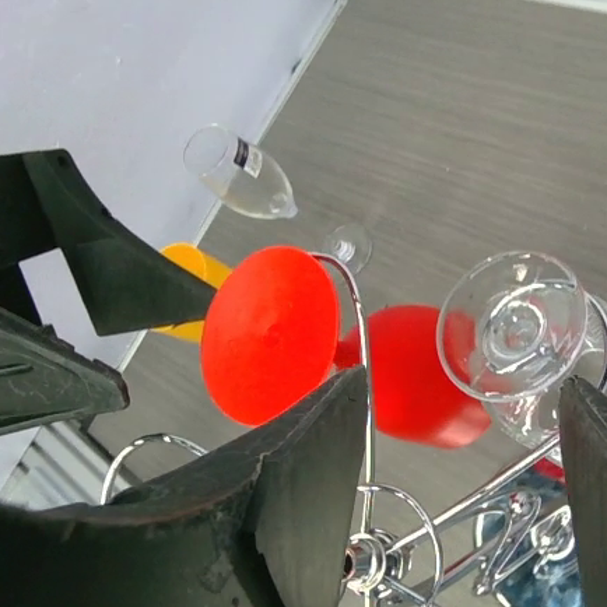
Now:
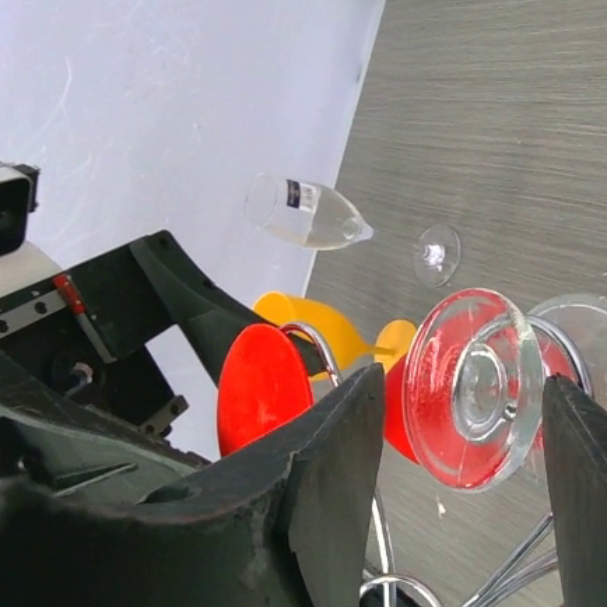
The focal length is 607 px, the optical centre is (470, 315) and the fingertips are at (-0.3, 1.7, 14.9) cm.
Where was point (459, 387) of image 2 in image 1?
[491, 324]
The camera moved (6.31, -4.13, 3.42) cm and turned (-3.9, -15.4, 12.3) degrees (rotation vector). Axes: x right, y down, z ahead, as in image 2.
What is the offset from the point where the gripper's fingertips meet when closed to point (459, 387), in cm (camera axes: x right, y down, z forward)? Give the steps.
In image 1: (491, 324)
Lens distortion: small
Without the rotation = (491, 324) rotated by (3.9, 15.4, -12.3) degrees = (656, 259)
Disparity in x = 656 - 459 = 197 px
Pixels from centre = 656 - 470 = 186 px
Depth = (focal length × move right - pixels from centre × move ahead) / disparity = (607 × 6.31 - 186 × 3.42) / 197 = (3830.17 - 636.12) / 197 = 3194.05 / 197 = 16.2 cm
Right of the camera = (x - centre x) × depth / focal length = (459 - 470) × 16.2 / 607 = -0.3 cm
Down from the camera = (y - centre y) × depth / focal length = (387 - 315) × 16.2 / 607 = 1.9 cm
Offset = (right, down, depth) - fingertips = (-0.3, 1.9, 16.2) - (-0.3, 1.7, 14.9) = (0.0, 0.2, 1.3) cm
Would the fingertips close on that exact spot? maybe
